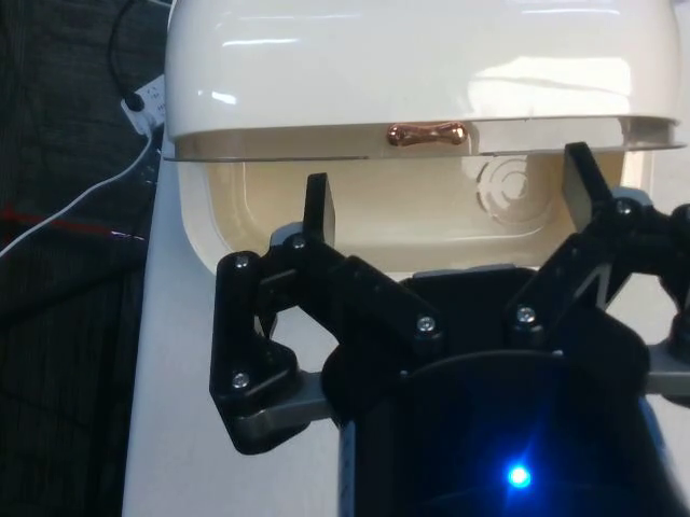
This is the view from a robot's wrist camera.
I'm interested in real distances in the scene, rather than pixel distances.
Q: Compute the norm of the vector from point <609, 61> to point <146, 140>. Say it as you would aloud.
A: four feet
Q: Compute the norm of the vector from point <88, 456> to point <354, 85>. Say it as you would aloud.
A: five feet
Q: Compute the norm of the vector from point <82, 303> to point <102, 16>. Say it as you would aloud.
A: two feet
